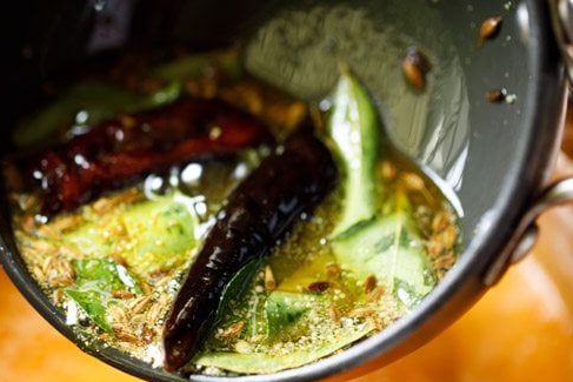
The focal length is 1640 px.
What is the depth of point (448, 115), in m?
0.273
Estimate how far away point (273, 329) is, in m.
0.262
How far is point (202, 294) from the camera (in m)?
0.260
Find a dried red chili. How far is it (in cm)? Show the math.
Pixel: (137, 149)
Opposite edges: (21, 185), (254, 116)
Span in the image = √((254 − 21)² + (185 − 116)²) = 243 px
Actual span ≈ 4.3 cm
Distance from the camera = focal length × actual span / span in the image = 1640 × 4.3 / 243 = 29.0 cm
